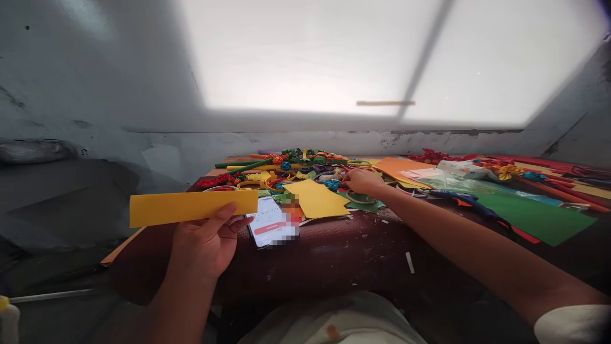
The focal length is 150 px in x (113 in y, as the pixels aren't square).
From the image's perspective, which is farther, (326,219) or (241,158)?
(241,158)

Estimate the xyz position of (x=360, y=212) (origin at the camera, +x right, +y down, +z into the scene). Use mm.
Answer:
(117, 122, 332)

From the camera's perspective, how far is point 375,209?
1.142ft

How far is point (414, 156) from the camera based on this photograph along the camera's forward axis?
77.3 cm

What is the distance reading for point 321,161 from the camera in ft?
1.698

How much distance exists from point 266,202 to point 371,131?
0.735 meters

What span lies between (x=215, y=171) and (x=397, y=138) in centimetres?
93.6

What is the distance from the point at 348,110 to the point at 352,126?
10.1cm

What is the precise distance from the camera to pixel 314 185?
0.415 metres

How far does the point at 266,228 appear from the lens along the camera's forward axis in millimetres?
269

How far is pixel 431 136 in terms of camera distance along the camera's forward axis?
0.880 metres

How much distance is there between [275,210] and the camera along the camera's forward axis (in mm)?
319

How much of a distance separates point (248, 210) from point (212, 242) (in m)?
0.067

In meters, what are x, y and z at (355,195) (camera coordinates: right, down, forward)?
(0.128, 0.087, 0.403)

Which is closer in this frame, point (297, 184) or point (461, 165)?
point (297, 184)

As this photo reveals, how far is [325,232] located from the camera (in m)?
0.275

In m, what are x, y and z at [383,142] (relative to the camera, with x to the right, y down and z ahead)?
(0.431, -0.216, 0.851)

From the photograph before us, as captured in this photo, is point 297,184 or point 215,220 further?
point 297,184

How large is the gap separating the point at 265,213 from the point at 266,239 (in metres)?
0.075

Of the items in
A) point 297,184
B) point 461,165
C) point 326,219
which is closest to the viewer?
point 326,219

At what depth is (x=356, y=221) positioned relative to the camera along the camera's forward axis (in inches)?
12.11

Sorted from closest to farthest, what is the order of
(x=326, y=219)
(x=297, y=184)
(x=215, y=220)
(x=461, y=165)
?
(x=215, y=220), (x=326, y=219), (x=297, y=184), (x=461, y=165)

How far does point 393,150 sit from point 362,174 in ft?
2.228
